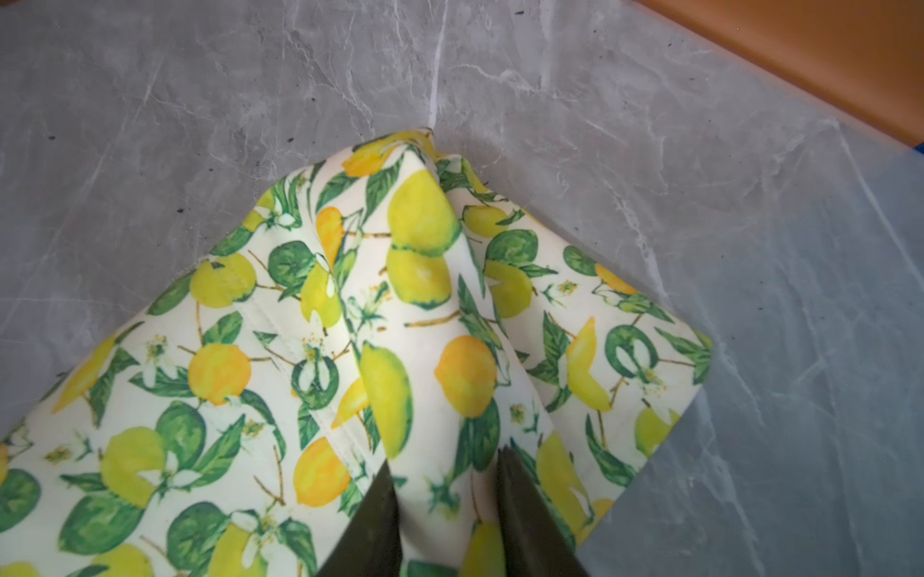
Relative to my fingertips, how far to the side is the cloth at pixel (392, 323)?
1.7 centimeters left
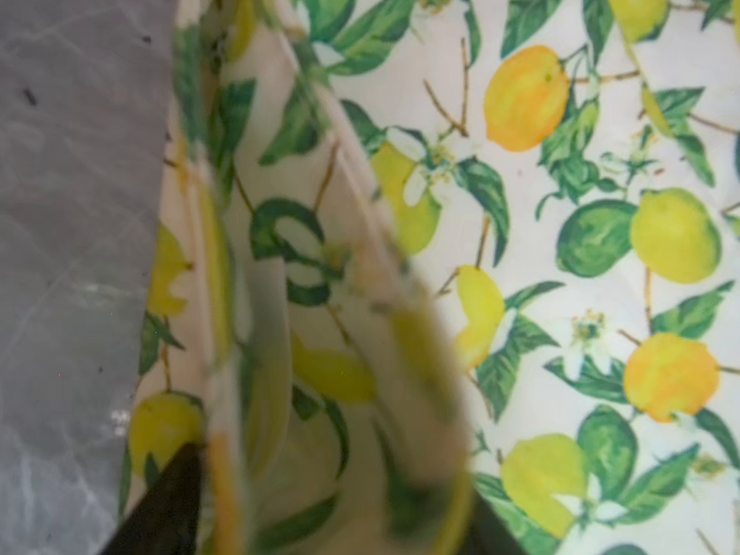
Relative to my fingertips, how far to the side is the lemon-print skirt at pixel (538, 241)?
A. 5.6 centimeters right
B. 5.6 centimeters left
A.
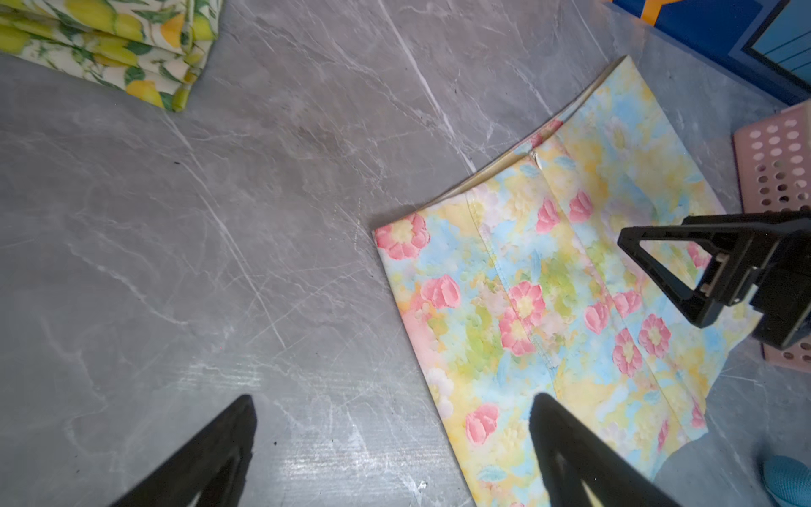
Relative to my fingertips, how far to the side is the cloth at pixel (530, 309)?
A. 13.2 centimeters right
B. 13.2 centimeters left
A.
